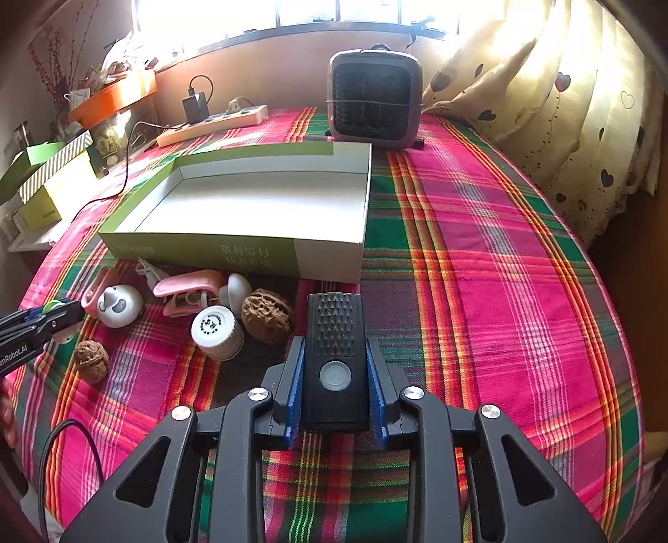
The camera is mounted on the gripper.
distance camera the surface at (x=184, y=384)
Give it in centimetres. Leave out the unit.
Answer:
12.1
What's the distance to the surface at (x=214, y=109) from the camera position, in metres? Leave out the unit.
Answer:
0.519
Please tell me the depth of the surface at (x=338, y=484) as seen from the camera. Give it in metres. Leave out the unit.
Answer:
0.090
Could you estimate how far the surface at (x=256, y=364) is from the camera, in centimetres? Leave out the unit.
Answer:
13.1
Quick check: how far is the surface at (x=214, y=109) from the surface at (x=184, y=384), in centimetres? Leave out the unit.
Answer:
68.8
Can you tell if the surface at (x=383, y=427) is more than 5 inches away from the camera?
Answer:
No.
